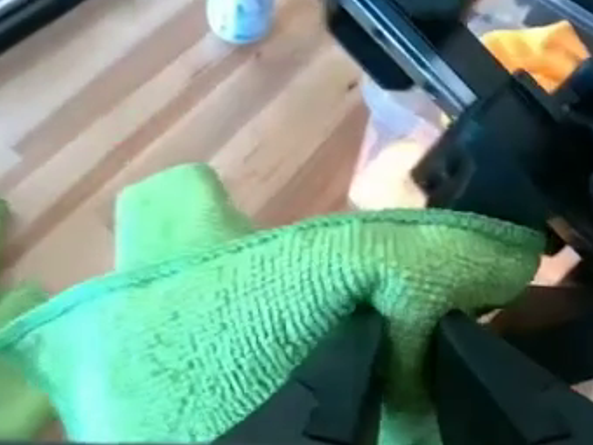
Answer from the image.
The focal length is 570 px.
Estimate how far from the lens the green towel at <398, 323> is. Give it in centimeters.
9.9 centimeters from the camera.
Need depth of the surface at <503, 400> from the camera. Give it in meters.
0.066 meters from the camera.
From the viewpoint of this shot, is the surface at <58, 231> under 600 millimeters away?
yes
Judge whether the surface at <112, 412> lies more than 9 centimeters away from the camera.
yes
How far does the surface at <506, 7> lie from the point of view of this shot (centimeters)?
42.7 centimeters.
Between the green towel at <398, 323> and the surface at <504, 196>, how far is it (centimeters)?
About 4.4 centimeters apart.
